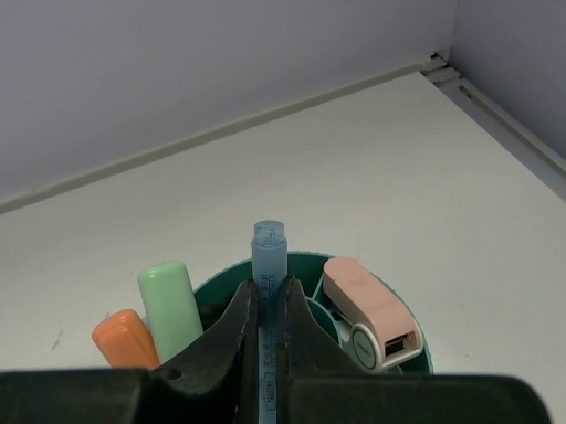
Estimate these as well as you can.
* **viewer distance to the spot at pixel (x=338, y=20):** 50.2 centimetres
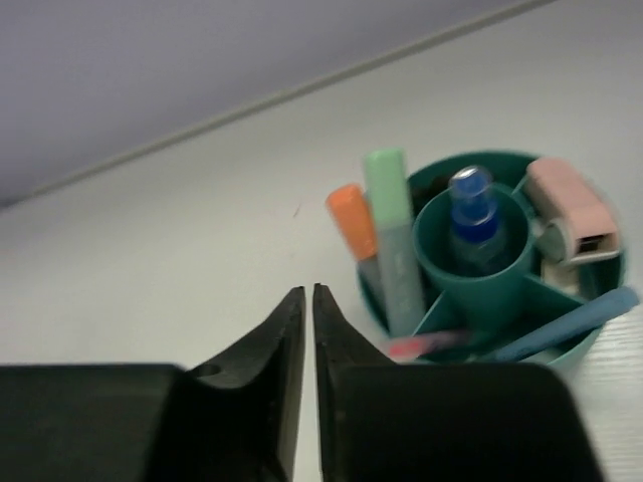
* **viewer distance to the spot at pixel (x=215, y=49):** 50.8 centimetres
